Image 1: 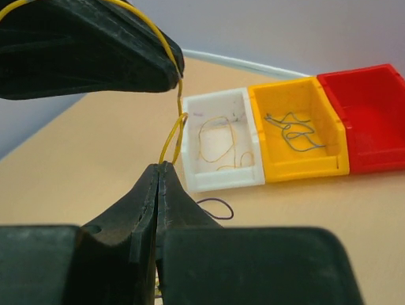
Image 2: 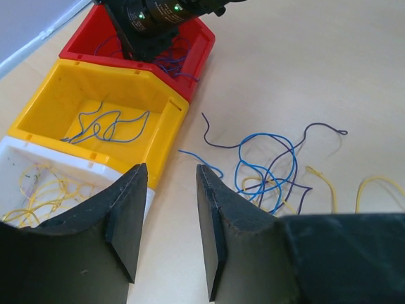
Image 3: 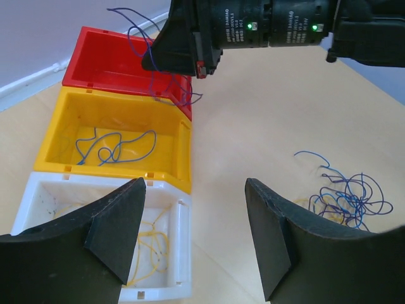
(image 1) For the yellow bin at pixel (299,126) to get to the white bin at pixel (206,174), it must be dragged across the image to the left.
